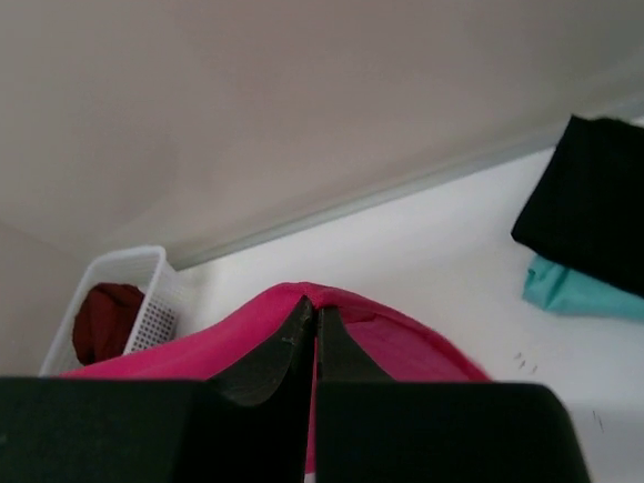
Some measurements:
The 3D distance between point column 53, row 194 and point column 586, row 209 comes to 0.828 m.
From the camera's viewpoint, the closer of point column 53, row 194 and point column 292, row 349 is point column 292, row 349.
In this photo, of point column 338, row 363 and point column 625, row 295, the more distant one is point column 625, row 295.
